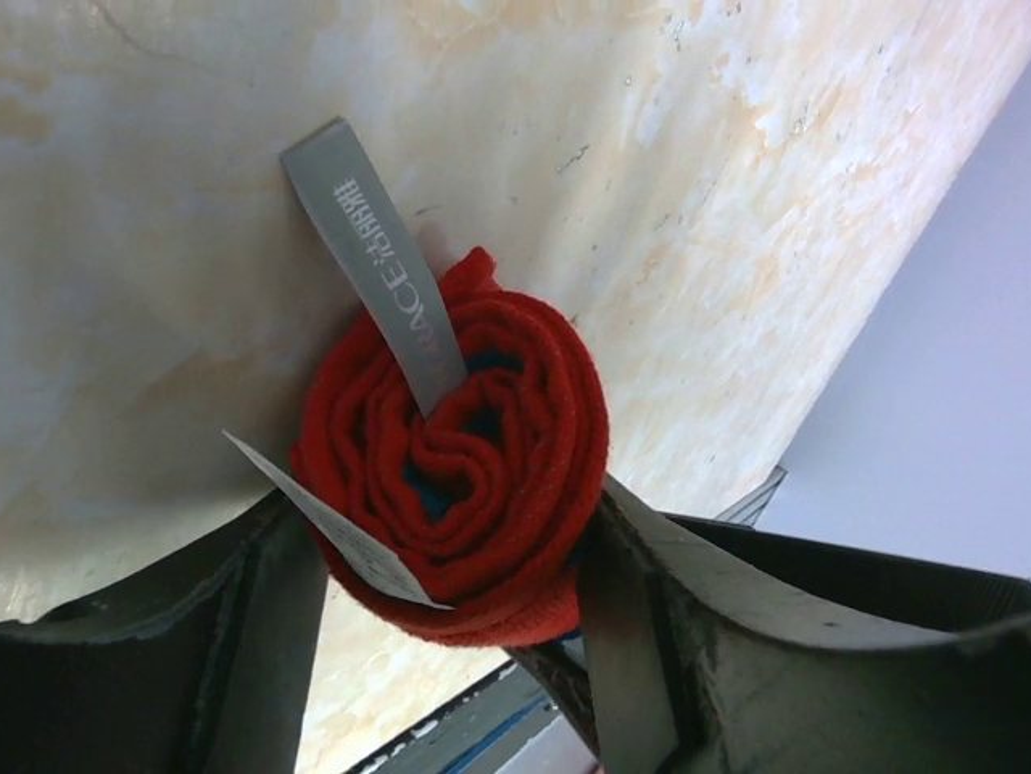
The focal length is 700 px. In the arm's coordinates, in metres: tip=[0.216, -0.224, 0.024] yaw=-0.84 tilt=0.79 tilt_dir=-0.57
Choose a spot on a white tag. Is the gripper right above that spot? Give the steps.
White tag: at (369, 557)
Where the gripper would land: (384, 431)
Offset right in the picture ≈ -0.030 m
Offset up in the picture ≈ 0.013 m (as if seen from straight overhead; perspective puts the point's pixel below the landing spot)
Picture right, in the arm's axes = (cos(yaw), sin(yaw)) = (cos(-0.84), sin(-0.84)) = (0.667, -0.745)
Picture up, in the arm's axes = (-sin(yaw), cos(yaw)) = (0.745, 0.667)
Move = offset right · picture right + offset up · picture up = -0.030 · (0.667, -0.745) + 0.013 · (0.745, 0.667) = (-0.010, 0.031) m
New position = tip + move = (0.216, -0.224) + (-0.010, 0.031) = (0.206, -0.193) m
Length of the move = √((-0.010)² + 0.031²) = 0.033 m
Lined up (within 0.02 m)? 0.033 ≥ 0.02, so no
